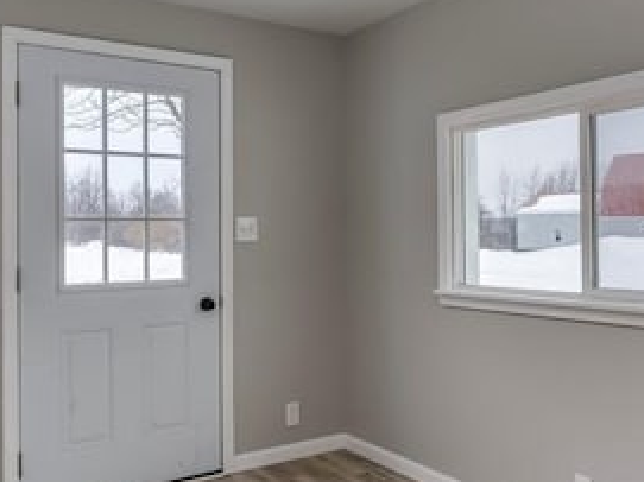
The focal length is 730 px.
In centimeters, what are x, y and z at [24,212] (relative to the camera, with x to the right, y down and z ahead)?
(-127, -13, 329)

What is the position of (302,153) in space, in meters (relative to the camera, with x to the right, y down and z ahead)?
(-0.09, -0.49, 4.05)

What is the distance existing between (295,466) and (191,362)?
2.60 feet

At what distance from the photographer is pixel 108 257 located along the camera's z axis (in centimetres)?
349

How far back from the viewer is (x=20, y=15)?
3.29m

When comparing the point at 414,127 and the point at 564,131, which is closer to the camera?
the point at 564,131

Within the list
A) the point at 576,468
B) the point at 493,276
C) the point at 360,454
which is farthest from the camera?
the point at 360,454

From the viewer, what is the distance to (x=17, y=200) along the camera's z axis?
328 cm

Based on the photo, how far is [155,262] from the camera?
142 inches

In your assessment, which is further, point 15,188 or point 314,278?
point 314,278

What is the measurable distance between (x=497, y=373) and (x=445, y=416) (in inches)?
17.2

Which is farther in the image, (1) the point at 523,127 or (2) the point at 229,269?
(2) the point at 229,269

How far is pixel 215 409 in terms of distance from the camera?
12.4 ft

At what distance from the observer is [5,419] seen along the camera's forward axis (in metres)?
3.26

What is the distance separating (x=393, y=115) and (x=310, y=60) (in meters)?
0.63

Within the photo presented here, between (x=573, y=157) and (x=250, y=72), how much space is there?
1.81 meters

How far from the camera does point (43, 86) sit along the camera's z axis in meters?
3.33

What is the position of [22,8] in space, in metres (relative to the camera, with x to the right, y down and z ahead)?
(-1.29, -1.02, 3.30)

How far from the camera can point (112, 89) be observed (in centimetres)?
349

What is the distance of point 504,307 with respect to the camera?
3.07 m

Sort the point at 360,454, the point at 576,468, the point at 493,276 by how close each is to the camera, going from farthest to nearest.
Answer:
the point at 360,454 > the point at 493,276 > the point at 576,468

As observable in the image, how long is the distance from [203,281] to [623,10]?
2.31 m

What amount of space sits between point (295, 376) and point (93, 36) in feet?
6.54
